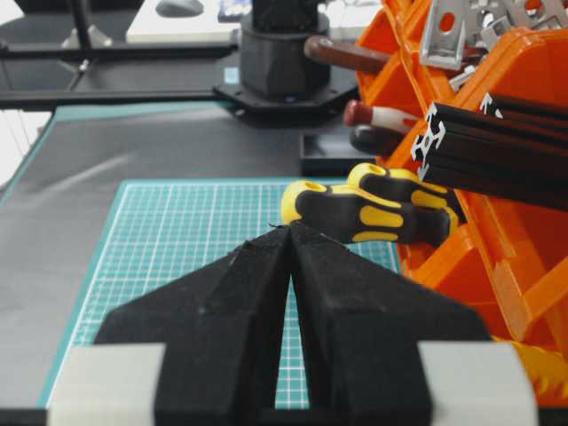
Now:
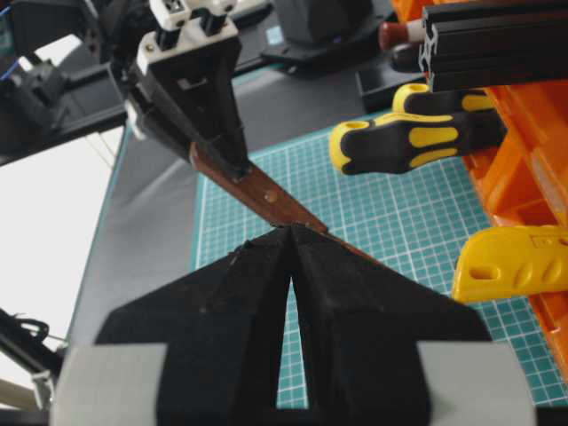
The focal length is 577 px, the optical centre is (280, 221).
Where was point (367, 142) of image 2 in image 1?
[321, 205]
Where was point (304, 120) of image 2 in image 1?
[240, 164]
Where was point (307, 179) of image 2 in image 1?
[229, 221]
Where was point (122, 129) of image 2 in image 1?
[49, 115]
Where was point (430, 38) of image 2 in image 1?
[434, 133]
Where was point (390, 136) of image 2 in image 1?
[344, 206]
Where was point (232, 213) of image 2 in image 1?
[144, 233]
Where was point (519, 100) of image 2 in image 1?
[493, 212]
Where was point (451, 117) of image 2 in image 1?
[400, 206]
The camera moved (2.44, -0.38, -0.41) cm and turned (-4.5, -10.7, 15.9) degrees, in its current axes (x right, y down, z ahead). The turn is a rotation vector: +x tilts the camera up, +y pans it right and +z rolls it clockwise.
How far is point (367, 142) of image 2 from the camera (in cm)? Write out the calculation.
Same point in image 1: (321, 205)
Lens distortion: small
With the camera's turn undone = (321, 205) rotated by (4.5, 10.7, -15.9) degrees = (419, 132)
Parallax in x = 419 - 367 = 52 px
Pixels from centre = 419 - 280 = 139 px
Depth = (focal length * move right - pixels from centre * move ahead) / parallax = (577 * 2.44 - 139 * (-0.41)) / 52 = (1407.88 - (-56.99)) / 52 = 1464.87 / 52 = 28.2 cm
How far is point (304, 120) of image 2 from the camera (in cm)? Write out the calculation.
Same point in image 1: (240, 164)
Lens distortion: small
With the camera's turn undone = (240, 164) rotated by (4.5, 10.7, -15.9) degrees = (326, 116)
Parallax in x = 326 - 304 = 22 px
Pixels from centre = 326 - 280 = 46 px
Depth = (focal length * move right - pixels from centre * move ahead) / parallax = (577 * 2.44 - 46 * (-0.41)) / 22 = (1407.88 - (-18.86)) / 22 = 1426.74 / 22 = 64.9 cm
